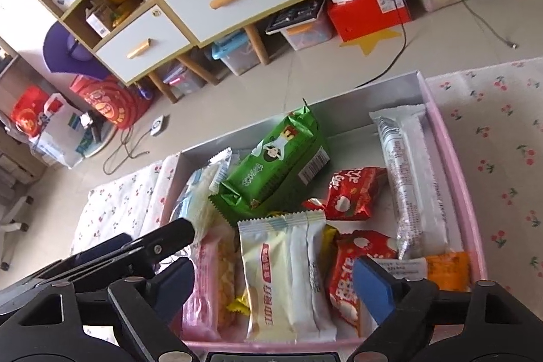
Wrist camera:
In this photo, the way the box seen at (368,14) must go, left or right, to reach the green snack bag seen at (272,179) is left.
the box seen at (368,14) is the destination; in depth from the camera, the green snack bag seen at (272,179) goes farther
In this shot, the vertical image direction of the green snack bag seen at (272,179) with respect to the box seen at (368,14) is down.
